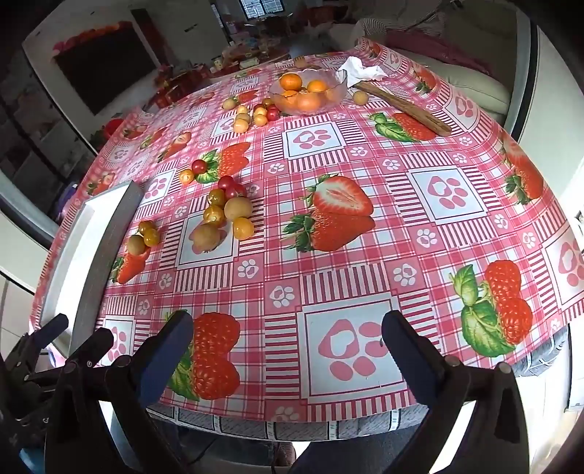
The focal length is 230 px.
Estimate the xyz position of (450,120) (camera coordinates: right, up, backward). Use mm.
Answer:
(234, 184, -216)

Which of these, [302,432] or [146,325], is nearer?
[302,432]

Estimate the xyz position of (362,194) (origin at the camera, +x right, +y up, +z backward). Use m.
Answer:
(0.072, 0.052, -0.199)

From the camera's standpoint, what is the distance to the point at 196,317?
7.15 inches

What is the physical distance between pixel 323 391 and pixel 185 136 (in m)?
0.467

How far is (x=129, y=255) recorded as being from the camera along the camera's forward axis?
0.249m

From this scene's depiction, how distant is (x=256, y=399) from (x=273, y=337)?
5.0cm

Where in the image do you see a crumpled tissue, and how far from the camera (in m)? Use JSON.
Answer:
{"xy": [359, 70], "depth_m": 0.297}

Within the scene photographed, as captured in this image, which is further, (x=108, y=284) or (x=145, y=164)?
(x=145, y=164)

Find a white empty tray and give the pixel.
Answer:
[91, 233]

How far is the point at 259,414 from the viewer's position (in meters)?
0.125

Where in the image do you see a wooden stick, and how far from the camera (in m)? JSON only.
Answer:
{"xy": [405, 109], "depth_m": 0.243}

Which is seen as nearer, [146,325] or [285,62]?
[146,325]

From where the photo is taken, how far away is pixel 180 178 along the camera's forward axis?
27.3 centimetres

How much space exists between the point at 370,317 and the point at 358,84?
0.389m

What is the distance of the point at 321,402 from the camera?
0.123 meters

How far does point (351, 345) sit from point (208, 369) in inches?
4.43

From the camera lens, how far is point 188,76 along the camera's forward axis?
2.478 m

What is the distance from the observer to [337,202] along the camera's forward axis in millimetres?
201

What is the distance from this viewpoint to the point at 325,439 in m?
0.109
